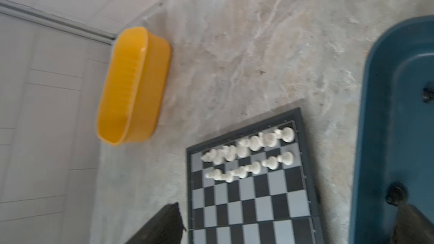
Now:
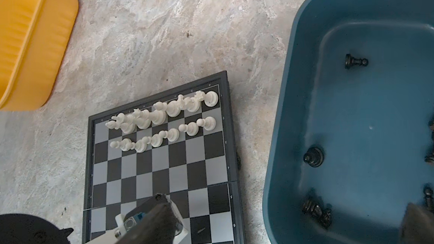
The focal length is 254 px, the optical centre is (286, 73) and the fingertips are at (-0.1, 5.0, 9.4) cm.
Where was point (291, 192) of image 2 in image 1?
[375, 232]
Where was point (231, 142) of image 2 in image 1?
[310, 177]
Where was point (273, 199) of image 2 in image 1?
[358, 239]
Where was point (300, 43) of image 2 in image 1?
[374, 81]
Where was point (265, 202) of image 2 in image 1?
[351, 242]
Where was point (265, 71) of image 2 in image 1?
[336, 105]
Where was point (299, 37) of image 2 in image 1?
[373, 75]
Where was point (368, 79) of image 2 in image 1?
out of view
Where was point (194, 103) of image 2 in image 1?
[273, 139]
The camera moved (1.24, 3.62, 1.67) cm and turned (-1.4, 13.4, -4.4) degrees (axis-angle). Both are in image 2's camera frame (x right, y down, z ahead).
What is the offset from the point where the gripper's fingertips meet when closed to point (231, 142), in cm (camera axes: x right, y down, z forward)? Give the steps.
Match in image 1: (310, 177)
Lens distortion: small, but non-square pixels can throw off triangulation
Depth ≈ 29.8 cm
Right of the camera ≈ -6.5 cm
Down from the camera ≈ 7.5 cm
From the fingertips = (right, down, depth) − fingertips = (-6.5, 7.5, 29.8) − (-0.1, 5.0, 9.4) = (-6.4, 2.5, 20.4) cm
Is that point where the fingertips would close? no
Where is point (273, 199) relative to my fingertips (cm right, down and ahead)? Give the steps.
Match in image 1: (358, 239)
Lens distortion: small, but non-square pixels can throw off triangulation
Depth ≈ 23.3 cm
Right of the camera ≈ -1.2 cm
Down from the camera ≈ 10.7 cm
From the fingertips = (right, down, depth) − fingertips = (-1.2, 10.7, 23.3) − (-0.1, 5.0, 9.4) = (-1.1, 5.7, 13.9) cm
Is that point where the fingertips would close? no
